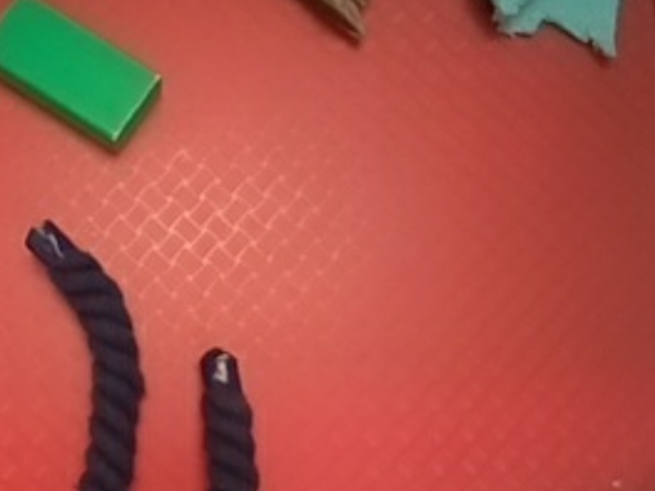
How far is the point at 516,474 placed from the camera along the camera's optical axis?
30.8cm

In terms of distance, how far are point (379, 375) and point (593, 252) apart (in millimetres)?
96

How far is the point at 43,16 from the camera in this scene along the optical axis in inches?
11.91

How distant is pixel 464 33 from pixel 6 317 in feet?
0.679

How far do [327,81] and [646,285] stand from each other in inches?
5.70

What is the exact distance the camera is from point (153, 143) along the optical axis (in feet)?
1.021

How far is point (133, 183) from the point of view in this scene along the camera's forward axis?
12.07 inches

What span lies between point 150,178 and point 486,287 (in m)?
0.133

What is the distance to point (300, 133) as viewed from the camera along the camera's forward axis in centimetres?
32.2

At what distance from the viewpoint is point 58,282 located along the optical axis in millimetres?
290

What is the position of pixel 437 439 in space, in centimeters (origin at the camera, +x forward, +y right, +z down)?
(30.6, 4.1, 7.1)

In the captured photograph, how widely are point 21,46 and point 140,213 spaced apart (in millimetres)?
75

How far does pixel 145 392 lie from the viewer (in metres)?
0.289

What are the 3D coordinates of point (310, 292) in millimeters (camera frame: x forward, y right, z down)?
(310, -6, 17)

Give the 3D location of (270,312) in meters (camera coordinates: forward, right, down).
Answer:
(0.305, -0.020, 0.024)

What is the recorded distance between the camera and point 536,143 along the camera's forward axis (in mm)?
338

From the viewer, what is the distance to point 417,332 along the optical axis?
1.029 feet

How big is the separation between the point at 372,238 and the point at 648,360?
115mm
